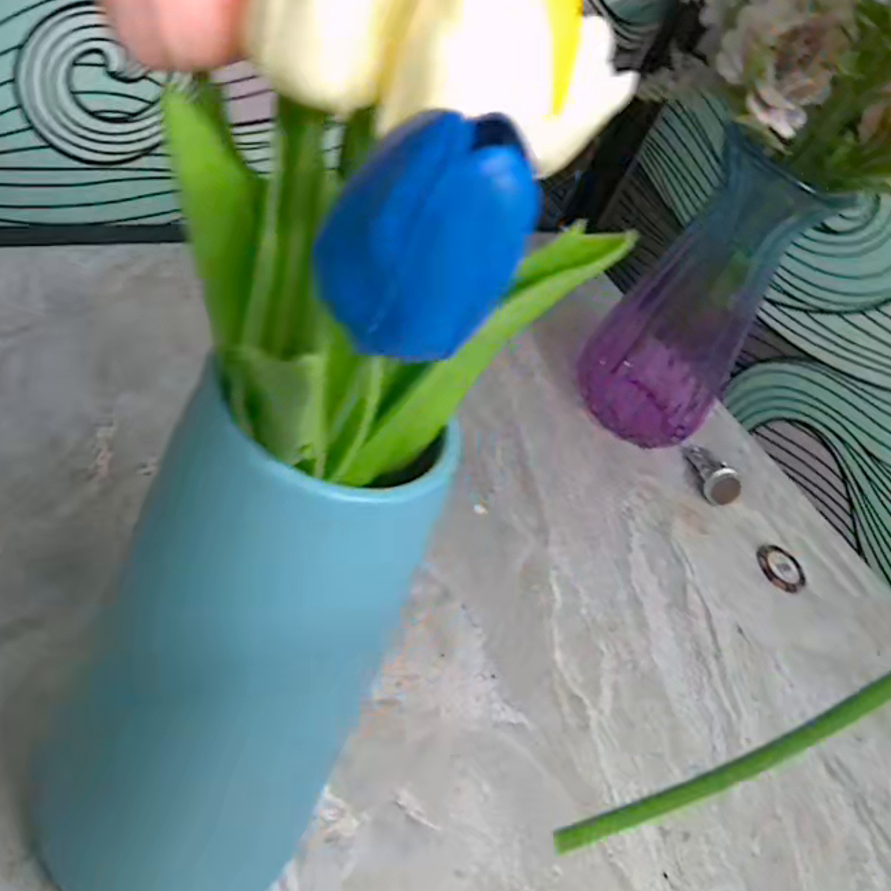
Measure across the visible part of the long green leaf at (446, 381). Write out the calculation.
Actual span ≈ 8.9 cm
Endpoints: (342, 483), (599, 233)
Apparent span = sqrt((599 - 342)^2 + (483 - 233)^2) = 359 px
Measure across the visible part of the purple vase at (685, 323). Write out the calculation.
Actual span ≈ 22.1 cm
Endpoints: (613, 433), (785, 173)
Apparent span = sqrt((785 - 613)^2 + (433 - 173)^2) = 312 px
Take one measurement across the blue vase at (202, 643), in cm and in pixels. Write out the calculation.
Actual span ≈ 8.0 cm
Endpoints: (111, 605), (359, 709)
Apparent span = sqrt((359 - 111)^2 + (709 - 605)^2) = 269 px
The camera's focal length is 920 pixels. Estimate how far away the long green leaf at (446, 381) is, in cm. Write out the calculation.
Depth = focal length * actual span / apparent span = 920 * 8.9 / 359 = 22.8 cm
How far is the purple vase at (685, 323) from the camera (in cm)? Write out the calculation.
Depth = focal length * actual span / apparent span = 920 * 22.1 / 312 = 65.2 cm
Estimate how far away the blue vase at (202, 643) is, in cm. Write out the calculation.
Depth = focal length * actual span / apparent span = 920 * 8.0 / 269 = 27.4 cm
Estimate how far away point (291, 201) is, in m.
0.207
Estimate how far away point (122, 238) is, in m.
0.624
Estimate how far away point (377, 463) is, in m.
0.237
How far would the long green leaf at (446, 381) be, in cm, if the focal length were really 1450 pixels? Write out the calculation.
Depth = focal length * actual span / apparent span = 1450 * 8.9 / 359 = 35.9 cm
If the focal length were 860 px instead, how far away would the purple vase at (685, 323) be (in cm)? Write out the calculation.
Depth = focal length * actual span / apparent span = 860 * 22.1 / 312 = 60.9 cm
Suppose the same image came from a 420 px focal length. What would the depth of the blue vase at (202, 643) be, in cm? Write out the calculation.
Depth = focal length * actual span / apparent span = 420 * 8.0 / 269 = 12.5 cm
